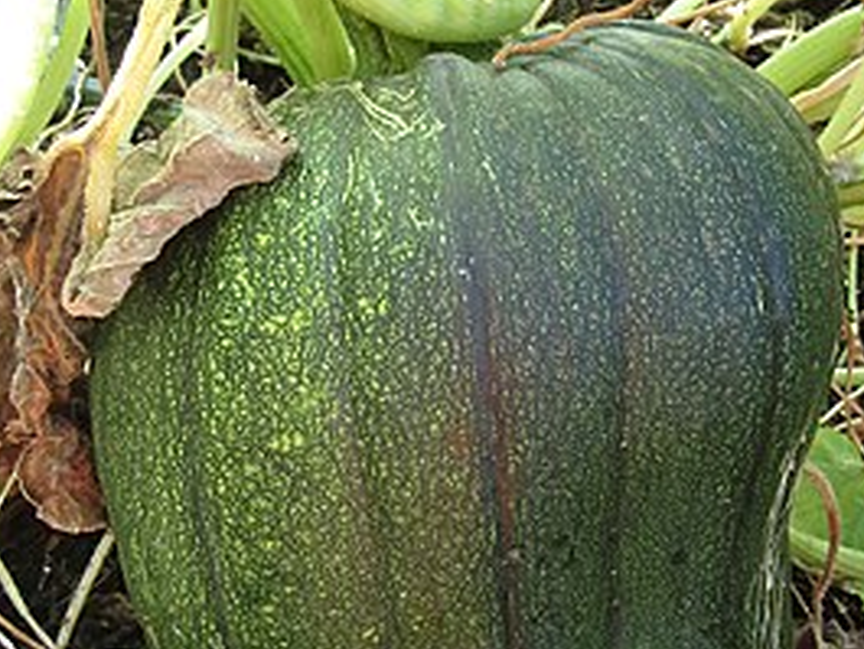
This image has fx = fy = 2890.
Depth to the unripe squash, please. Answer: 77.1 centimetres
